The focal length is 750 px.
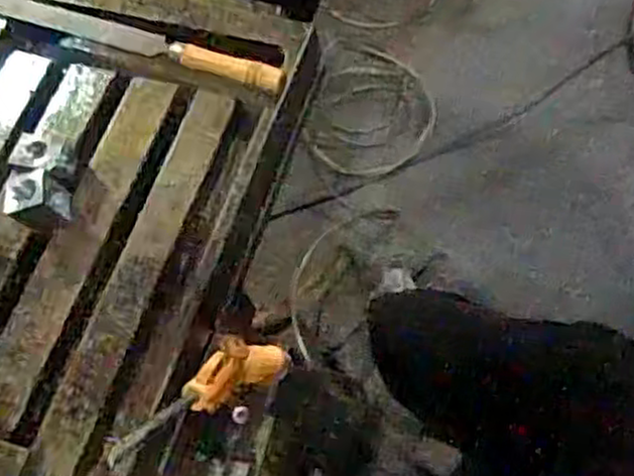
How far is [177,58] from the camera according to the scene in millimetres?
543

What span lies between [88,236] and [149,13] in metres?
0.181

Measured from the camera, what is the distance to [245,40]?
0.561 metres

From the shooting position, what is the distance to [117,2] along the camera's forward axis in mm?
582

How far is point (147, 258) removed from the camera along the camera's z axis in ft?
1.616

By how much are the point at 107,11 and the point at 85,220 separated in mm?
173

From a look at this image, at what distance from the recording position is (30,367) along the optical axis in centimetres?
47.4

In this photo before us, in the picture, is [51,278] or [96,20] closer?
[51,278]

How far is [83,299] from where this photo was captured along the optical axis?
1.611 ft

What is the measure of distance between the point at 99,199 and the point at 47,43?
0.158m

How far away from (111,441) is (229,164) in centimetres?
19.3

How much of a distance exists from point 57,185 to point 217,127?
0.108 meters

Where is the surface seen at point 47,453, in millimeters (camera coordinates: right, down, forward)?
(-152, 122, 452)

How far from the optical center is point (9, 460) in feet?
1.429

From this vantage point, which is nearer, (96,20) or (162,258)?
(162,258)

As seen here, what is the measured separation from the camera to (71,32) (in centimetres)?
57.7

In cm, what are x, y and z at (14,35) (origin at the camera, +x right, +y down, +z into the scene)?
(-22.6, -15.4, 59.2)

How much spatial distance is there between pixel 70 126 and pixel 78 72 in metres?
0.042

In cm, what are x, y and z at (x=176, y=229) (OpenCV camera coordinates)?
(-9.0, -0.6, 50.3)

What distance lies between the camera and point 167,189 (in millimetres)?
504
